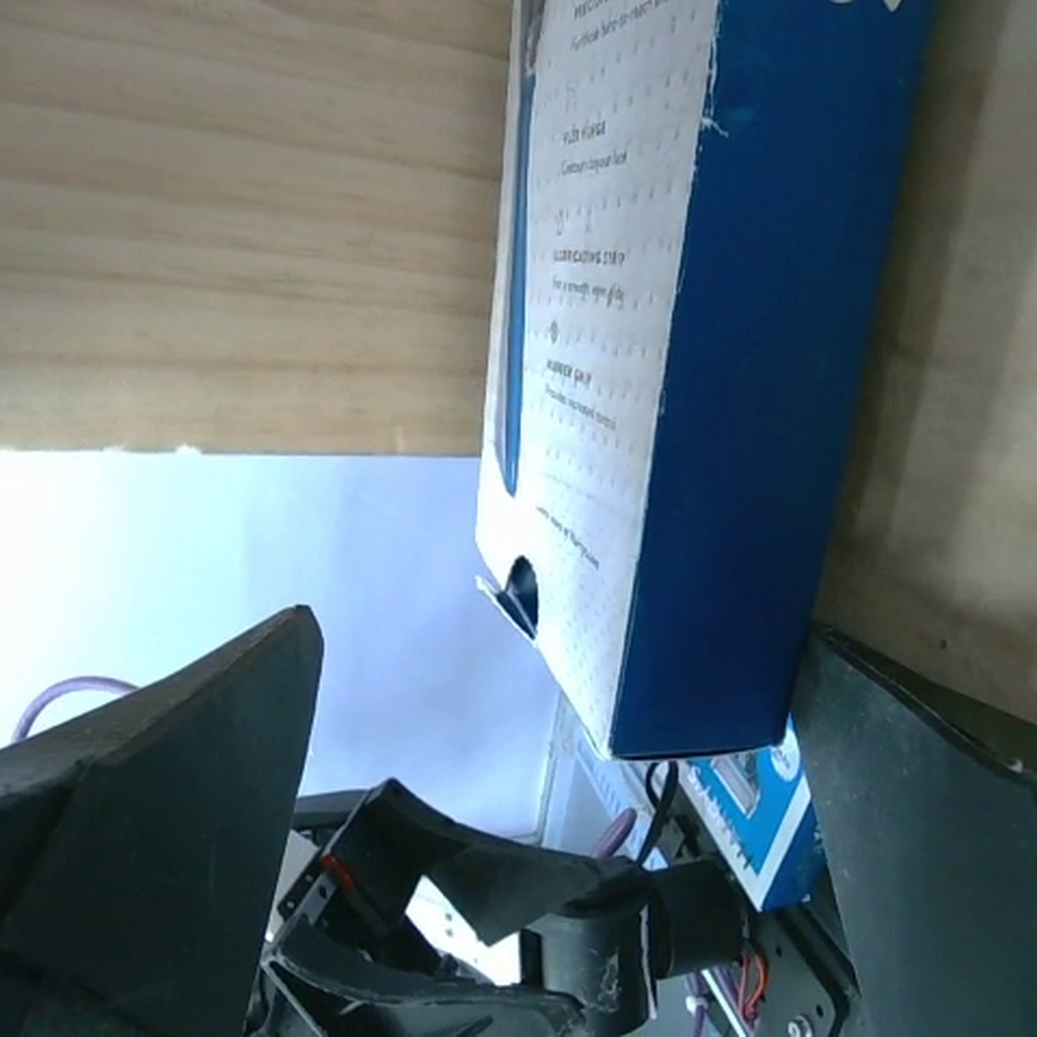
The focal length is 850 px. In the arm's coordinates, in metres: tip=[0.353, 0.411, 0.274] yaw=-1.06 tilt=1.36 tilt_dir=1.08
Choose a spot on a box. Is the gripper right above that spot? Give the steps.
Box: at (703, 150)
Going straight down, the gripper lands at: (562, 637)
Gap right in the image: about 0.055 m
Gap up in the image: about 0.061 m
Image right, in the arm's axes = (cos(yaw), sin(yaw)) = (cos(-1.06), sin(-1.06)) = (0.489, -0.872)
Image up, in the arm's axes = (-sin(yaw), cos(yaw)) = (0.872, 0.489)
Move = gap right * image right + gap up * image up = 0.055 * (0.489, -0.872) + 0.061 * (0.872, 0.489) = (0.080, -0.018) m
Goal = tip + move = (0.353, 0.411) + (0.080, -0.018) = (0.433, 0.393) m
Length of the move = sqrt(0.080^2 + (-0.018)^2) = 0.082 m
Lined up (within 0.02 m)? 0.082 >= 0.02, so no
